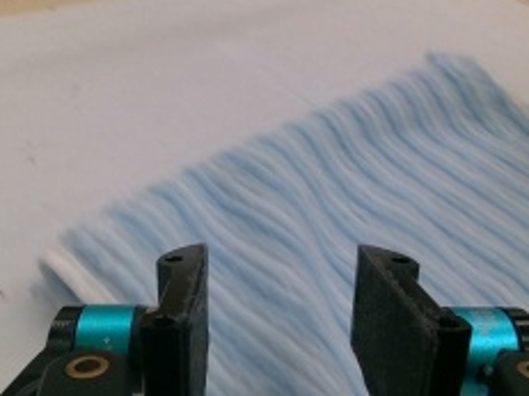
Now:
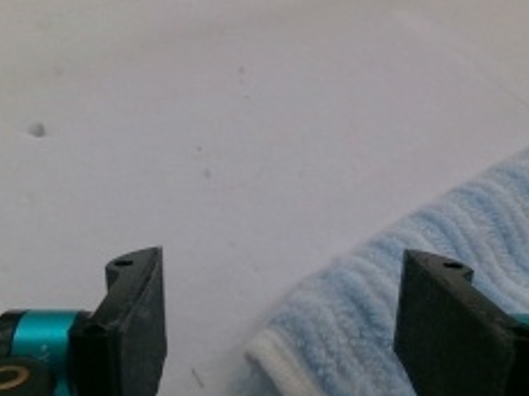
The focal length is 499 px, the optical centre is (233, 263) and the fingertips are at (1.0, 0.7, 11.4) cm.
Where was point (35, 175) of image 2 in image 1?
out of view
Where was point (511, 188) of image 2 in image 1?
[270, 153]
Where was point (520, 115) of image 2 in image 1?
[298, 107]
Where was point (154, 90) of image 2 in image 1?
out of view
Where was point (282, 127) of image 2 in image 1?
[102, 125]
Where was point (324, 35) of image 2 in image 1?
[150, 59]
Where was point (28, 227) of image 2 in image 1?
out of view
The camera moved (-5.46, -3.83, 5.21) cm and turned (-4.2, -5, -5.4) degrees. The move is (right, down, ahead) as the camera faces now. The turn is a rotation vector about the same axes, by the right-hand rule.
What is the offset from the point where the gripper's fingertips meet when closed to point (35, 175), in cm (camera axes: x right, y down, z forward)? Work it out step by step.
Match in image 1: out of view, so can't triangulate
Estimated depth: about 15.4 cm
Right of the camera = (x - centre x) * depth / focal length = (35 - 233) * 15.4 / 499 = -6.1 cm
Down from the camera = (y - centre y) * depth / focal length = (175 - 263) * 15.4 / 499 = -2.7 cm
From the fingertips = (right, down, depth) - fingertips = (-6.1, -2.7, 15.4) - (1.0, 0.7, 11.4) = (-7.1, -3.4, 4.0) cm
Would the fingertips close on that exact spot? no
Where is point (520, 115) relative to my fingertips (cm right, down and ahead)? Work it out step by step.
Match in image 1: (298, 107)
Lens distortion: small
Corrected for the turn = (298, 107) rotated by (4.2, 5, 5.4) degrees = (362, 72)
Shift in x = 362 - 520 = -158 px
Pixels from centre = 362 - 233 = 129 px
Depth = (focal length * move right - pixels from centre * move ahead) / shift = (499 * (-5.46) - 129 * 5.21) / (-158) = (-2724.54 - 672.09) / (-158) = -3396.63 / (-158) = 21.5 cm
Right of the camera = (x - centre x) * depth / focal length = (520 - 233) * 21.5 / 499 = 12.4 cm
Down from the camera = (y - centre y) * depth / focal length = (115 - 263) * 21.5 / 499 = -6.4 cm
From the fingertips = (right, down, depth) - fingertips = (12.4, -6.4, 21.5) - (1.0, 0.7, 11.4) = (11.4, -7.1, 10.1) cm
Would the fingertips close on that exact spot? no
